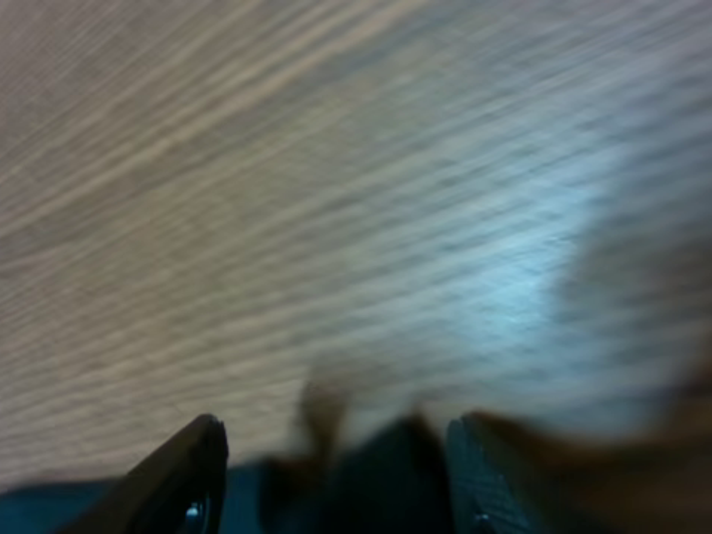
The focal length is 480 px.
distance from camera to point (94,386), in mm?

Close to 155 mm.

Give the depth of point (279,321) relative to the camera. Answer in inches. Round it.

I'd estimate 5 in.

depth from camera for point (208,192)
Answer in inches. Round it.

The camera is 5 in from point (208,192).

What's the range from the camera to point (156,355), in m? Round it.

Its depth is about 0.14 m.

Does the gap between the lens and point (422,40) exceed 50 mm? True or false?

true

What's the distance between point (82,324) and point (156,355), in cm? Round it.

Close to 4 cm.

